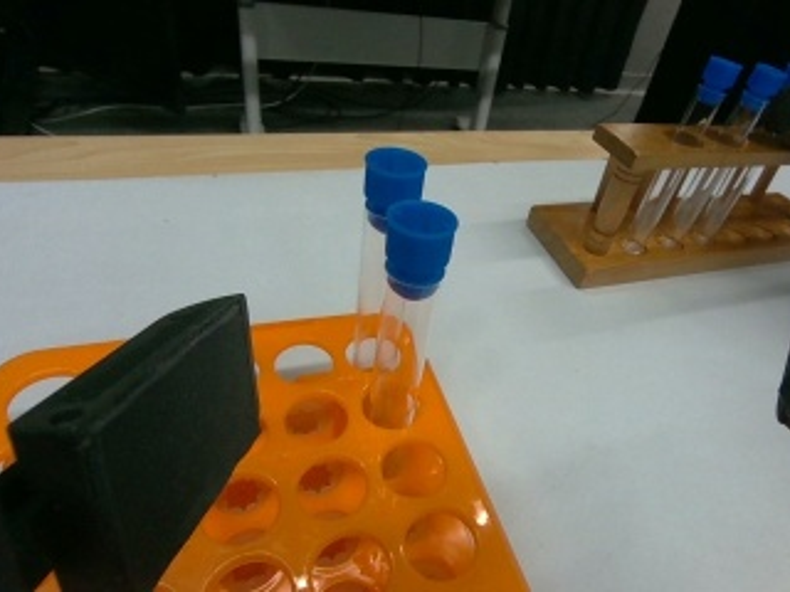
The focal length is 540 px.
The blue cap at (420, 220): how wide, in inches? Answer: 0.6 inches
how big is the blue cap at (420, 220) lengthwise
Use inches. Answer: 0.9 inches
How long would a straight line from the blue cap at (420, 220) to the wooden rack at (769, 233) be, in inches? Answer: 13.6 inches
Say the depth of the blue cap at (420, 220). Use inches. Answer: 4.9 inches
Find the depth of the wooden rack at (769, 233). Use inches. Answer: 15.1 inches
